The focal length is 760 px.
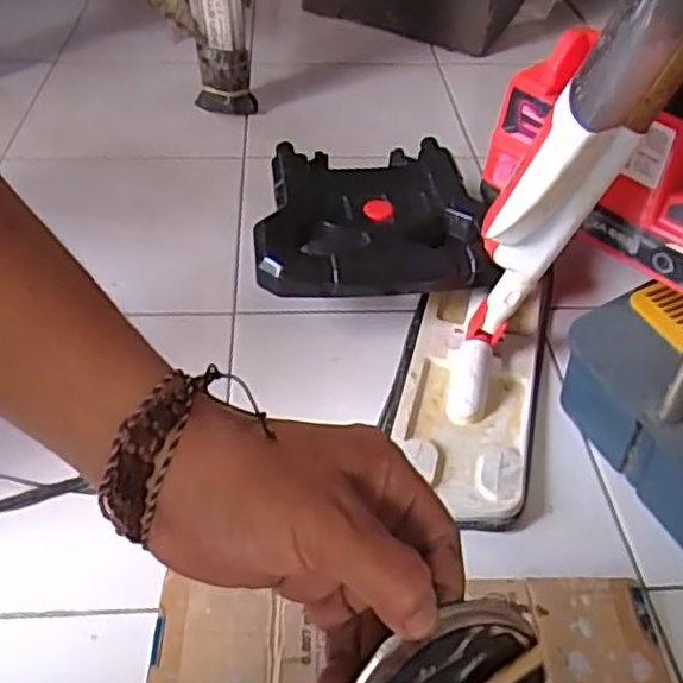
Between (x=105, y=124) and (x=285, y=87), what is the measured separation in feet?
0.890

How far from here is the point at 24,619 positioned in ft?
1.687

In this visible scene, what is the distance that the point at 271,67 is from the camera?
3.970ft

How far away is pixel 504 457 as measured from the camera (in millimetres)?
611

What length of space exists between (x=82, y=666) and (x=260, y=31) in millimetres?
1100

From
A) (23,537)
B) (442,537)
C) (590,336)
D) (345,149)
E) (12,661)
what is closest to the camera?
(442,537)

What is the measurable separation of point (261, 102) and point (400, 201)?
0.390m

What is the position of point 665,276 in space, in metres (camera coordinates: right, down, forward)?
(0.260, -0.053, 0.609)

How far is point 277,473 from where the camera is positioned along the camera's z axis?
0.245 m

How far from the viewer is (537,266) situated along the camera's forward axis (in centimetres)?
61.7

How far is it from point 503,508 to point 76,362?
40.0 cm

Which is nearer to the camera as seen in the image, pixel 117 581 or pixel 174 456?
pixel 174 456

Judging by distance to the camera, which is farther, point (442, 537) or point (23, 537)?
point (23, 537)

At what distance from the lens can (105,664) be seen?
1.628ft

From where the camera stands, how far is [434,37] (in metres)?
1.310

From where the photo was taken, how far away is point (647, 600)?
54.1 cm

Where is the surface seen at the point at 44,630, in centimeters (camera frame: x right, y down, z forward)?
(-19.5, 18.8, 51.0)

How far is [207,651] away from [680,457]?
351 mm

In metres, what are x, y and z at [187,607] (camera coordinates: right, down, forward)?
(-0.102, 0.175, 0.513)

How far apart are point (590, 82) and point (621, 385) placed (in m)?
0.236

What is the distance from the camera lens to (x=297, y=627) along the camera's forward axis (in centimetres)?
50.2

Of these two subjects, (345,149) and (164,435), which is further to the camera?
(345,149)

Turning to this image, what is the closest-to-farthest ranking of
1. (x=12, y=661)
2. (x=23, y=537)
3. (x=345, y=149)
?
(x=12, y=661) → (x=23, y=537) → (x=345, y=149)
